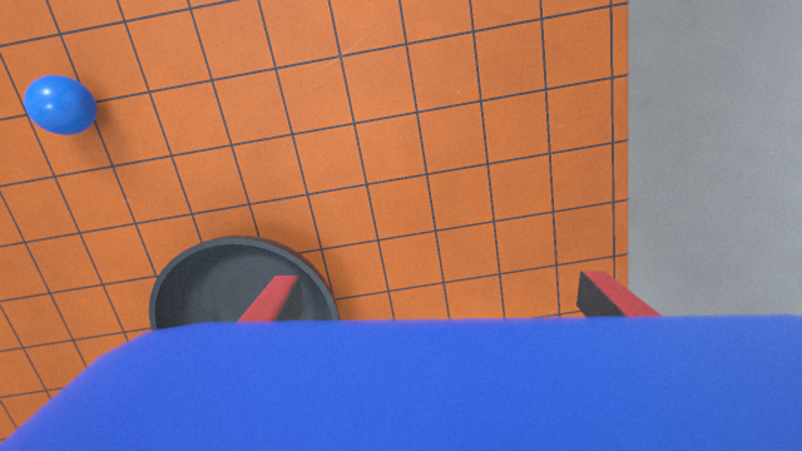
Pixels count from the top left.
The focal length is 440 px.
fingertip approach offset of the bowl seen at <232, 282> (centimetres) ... 11.3
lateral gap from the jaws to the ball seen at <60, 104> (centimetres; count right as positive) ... -15.9
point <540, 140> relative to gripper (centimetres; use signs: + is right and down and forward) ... [+6.0, -2.8, +11.4]
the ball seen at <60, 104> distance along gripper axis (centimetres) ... 8.9
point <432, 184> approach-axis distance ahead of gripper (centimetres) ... 11.5
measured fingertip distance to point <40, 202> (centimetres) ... 23.1
